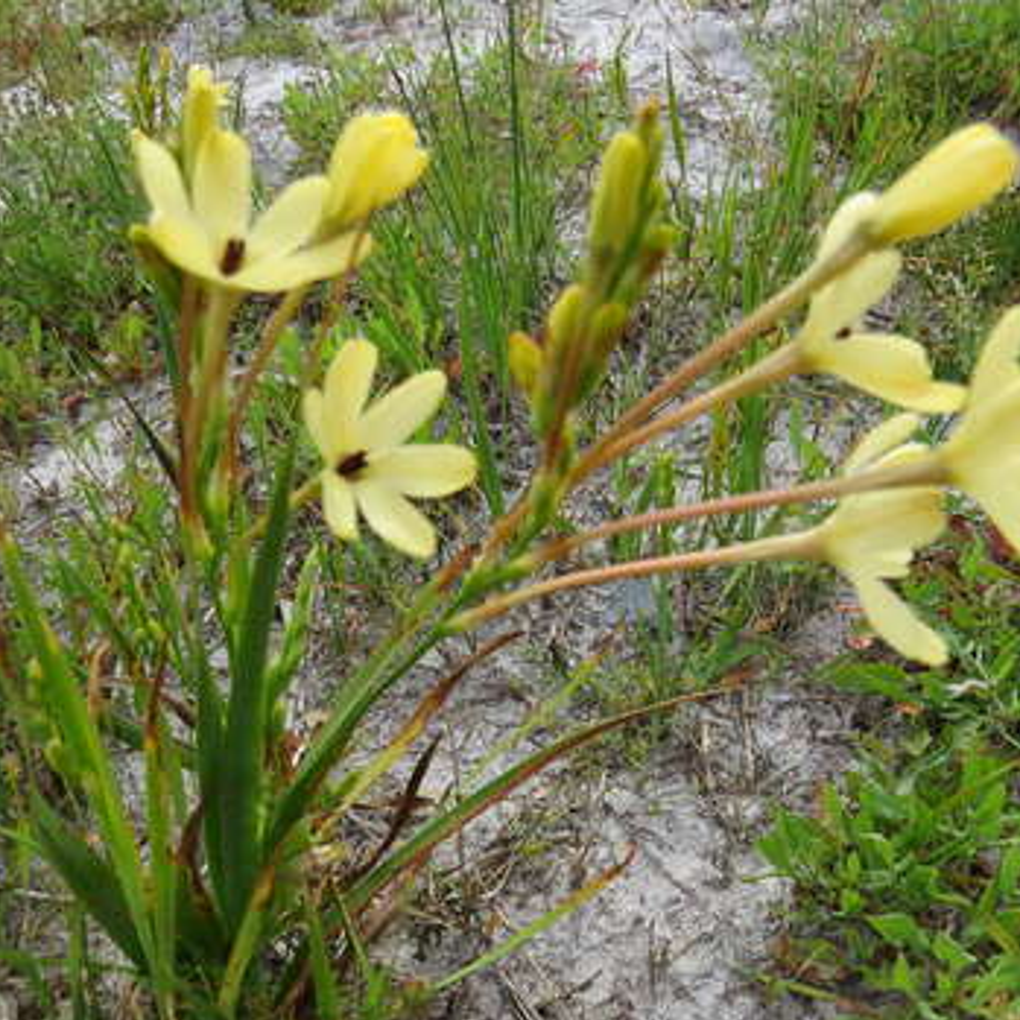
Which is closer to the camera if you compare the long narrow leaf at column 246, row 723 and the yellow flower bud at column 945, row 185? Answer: the yellow flower bud
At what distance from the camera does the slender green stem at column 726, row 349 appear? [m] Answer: 0.211 meters
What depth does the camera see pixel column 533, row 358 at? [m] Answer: 0.206 meters
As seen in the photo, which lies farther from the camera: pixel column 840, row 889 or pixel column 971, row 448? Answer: pixel column 840, row 889
